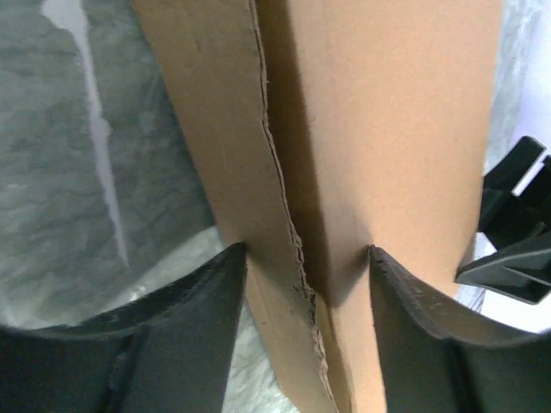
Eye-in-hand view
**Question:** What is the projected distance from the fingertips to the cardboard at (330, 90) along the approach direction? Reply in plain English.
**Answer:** Measured along the approach axis, the fingertips are short of the cardboard by 1.4 cm.

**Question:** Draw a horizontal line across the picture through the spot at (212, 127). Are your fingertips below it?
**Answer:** Yes.

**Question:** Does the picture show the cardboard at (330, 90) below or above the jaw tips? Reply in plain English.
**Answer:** In the picture, the cardboard at (330, 90) is above the jaw tips.

